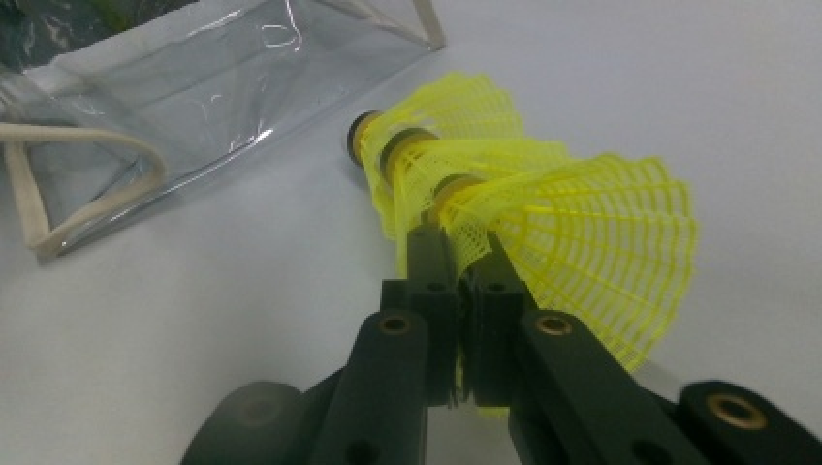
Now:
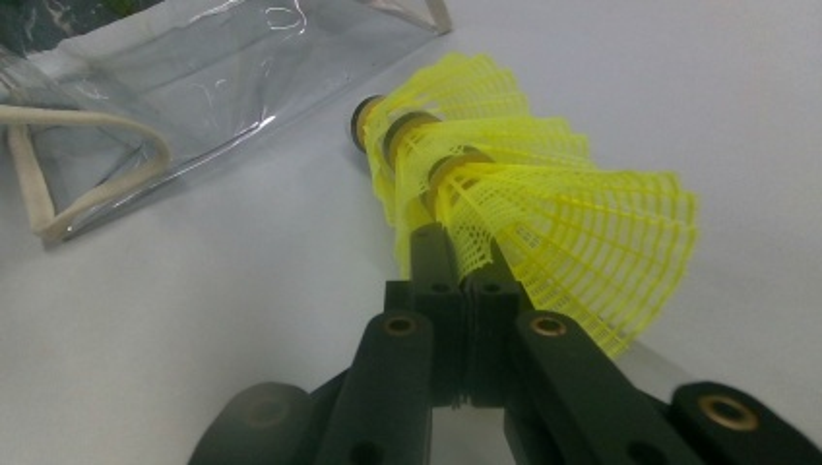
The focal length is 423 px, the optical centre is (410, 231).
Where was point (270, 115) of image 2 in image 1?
[265, 129]
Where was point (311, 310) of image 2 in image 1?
[305, 325]
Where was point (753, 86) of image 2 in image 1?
[739, 101]
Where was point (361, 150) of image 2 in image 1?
[357, 164]
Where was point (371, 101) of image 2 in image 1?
[367, 117]
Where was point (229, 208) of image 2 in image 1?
[225, 222]
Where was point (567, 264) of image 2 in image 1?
[559, 278]
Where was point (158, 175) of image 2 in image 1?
[153, 190]
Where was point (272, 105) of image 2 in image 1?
[267, 120]
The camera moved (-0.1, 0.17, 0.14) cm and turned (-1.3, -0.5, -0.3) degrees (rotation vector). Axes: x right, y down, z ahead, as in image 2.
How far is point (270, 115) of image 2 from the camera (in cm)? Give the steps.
Same point in image 1: (265, 129)
Lens distortion: small
Corrected for the turn = (265, 129) rotated by (1.3, 0.5, 0.3) degrees = (269, 118)
Shift in y = 118 - 115 = 3 px, too small to triangulate
Depth ≈ 23.7 cm
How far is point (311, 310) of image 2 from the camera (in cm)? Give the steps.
Same point in image 1: (305, 325)
Lens distortion: small
Corrected for the turn = (305, 325) rotated by (1.3, 0.5, 0.3) degrees = (309, 314)
Shift in y = 314 - 310 = 4 px, too small to triangulate
Depth ≈ 15.2 cm
